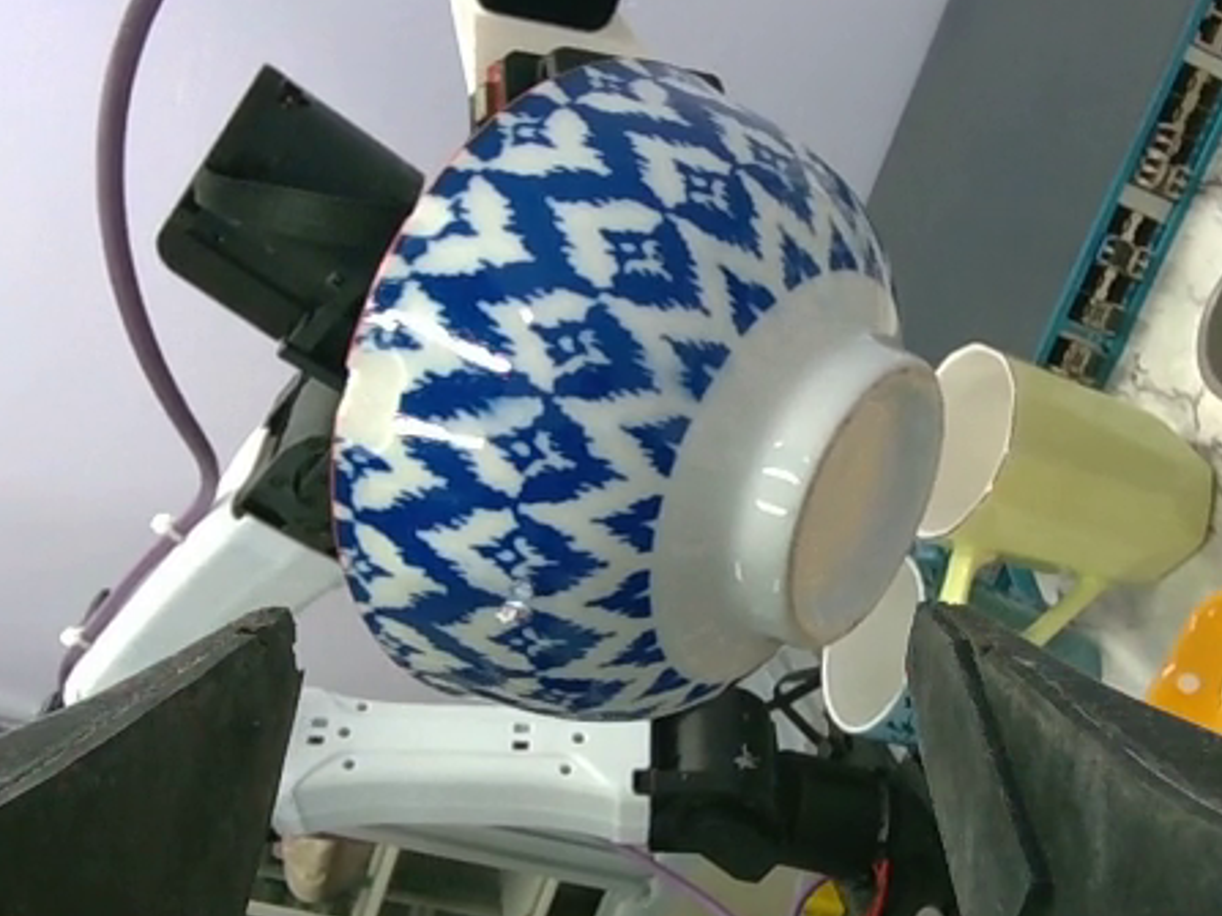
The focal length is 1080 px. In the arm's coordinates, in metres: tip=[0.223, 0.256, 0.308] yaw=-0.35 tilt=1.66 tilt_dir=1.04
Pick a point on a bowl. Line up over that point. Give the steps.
Bowl: at (638, 441)
Spot straight below the gripper: (608, 629)
Gap right in the picture ≈ 0.025 m
Gap up in the picture ≈ 0.008 m
Picture right, in the arm's axes = (cos(yaw), sin(yaw)) = (cos(-0.35), sin(-0.35)) = (0.939, -0.343)
Picture up, in the arm's axes = (-sin(yaw), cos(yaw)) = (0.343, 0.939)
Move = gap right × picture right + gap up × picture up = 0.025 × (0.939, -0.343) + 0.008 × (0.343, 0.939) = (0.026, -0.001) m
Target = tip + move = (0.223, 0.256) + (0.026, -0.001) = (0.249, 0.255) m
Length of the move = √(0.026² + (-0.001)²) = 0.026 m
Lined up before moving (within 0.02 m)? 0.026 ≥ 0.02, so no
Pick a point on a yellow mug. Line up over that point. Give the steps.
Yellow mug: at (1059, 479)
Spot straight below the gripper: (608, 629)
Gap right in the picture ≈ -0.065 m, ignoring height (the point only appears right of the landing spot because of the viewpoint)
Gap up in the picture ≈ 0.218 m
Picture right, in the arm's axes = (cos(yaw), sin(yaw)) = (cos(-0.35), sin(-0.35)) = (0.939, -0.343)
Picture up, in the arm's axes = (-sin(yaw), cos(yaw)) = (0.343, 0.939)
Move = gap right × picture right + gap up × picture up = -0.065 × (0.939, -0.343) + 0.218 × (0.343, 0.939) = (0.014, 0.227) m
Target = tip + move = (0.223, 0.256) + (0.014, 0.227) = (0.237, 0.483) m
Length of the move = √(0.014² + 0.227²) = 0.227 m
Lined up before moving (within 0.02 m)? 0.227 ≥ 0.02, so no
